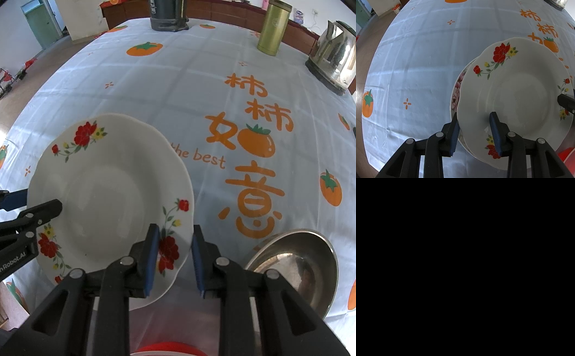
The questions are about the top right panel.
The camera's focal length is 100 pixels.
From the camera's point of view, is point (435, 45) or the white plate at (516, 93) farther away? Point (435, 45).
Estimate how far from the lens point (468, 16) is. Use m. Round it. ~0.22m.
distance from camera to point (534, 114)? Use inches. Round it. ~5in.
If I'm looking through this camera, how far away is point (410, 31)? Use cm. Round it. ~23cm.
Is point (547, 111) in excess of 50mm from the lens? Yes.
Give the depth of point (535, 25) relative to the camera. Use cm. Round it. ~20cm.
